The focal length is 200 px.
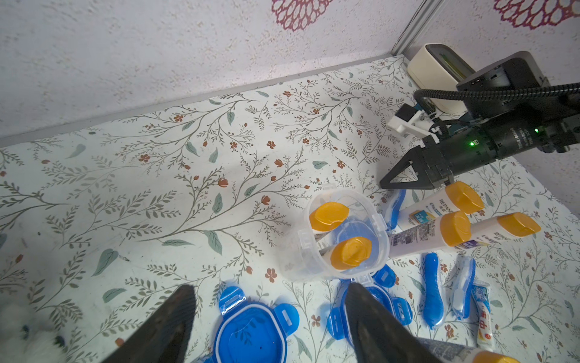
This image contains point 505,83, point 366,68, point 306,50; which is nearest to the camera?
point 505,83

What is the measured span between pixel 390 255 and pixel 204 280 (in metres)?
0.285

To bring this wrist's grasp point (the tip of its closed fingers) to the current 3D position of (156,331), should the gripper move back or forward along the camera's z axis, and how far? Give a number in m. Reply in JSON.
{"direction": "back", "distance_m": 0.030}

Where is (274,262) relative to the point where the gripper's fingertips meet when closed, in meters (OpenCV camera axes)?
(-0.003, 0.059, 0.191)

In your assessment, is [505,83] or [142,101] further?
[142,101]

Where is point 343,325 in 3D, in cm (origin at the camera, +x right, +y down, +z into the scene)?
(8.9, 17.8, 26.5)

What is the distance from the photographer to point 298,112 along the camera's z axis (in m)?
0.434

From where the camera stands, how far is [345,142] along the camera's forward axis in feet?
1.383

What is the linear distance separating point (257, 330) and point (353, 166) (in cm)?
30.1

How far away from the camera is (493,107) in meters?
0.273

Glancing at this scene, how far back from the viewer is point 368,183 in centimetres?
38.5

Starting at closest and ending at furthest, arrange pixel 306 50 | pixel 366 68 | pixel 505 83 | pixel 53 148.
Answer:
1. pixel 505 83
2. pixel 53 148
3. pixel 306 50
4. pixel 366 68

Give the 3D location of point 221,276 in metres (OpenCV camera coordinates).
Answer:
(-0.071, 0.119, 0.266)

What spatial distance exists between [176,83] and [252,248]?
0.296 meters

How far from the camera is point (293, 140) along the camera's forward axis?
1.291 feet

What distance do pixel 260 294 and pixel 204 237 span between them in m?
0.103

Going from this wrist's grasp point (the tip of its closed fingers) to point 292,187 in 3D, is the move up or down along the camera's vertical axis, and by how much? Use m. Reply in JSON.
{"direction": "up", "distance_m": 0.038}

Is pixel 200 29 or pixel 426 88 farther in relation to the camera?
pixel 426 88

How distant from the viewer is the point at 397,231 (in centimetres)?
35.4

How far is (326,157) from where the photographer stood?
0.392 m

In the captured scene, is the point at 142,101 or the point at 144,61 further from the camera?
the point at 142,101

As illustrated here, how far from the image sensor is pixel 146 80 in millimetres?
328

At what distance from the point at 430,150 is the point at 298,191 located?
0.217m

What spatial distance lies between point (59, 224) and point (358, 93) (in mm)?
604

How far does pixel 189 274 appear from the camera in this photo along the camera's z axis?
10.19 inches

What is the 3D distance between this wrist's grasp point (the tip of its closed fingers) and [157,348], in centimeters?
4.9

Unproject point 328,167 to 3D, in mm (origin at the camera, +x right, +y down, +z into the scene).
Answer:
(98, -21, 381)
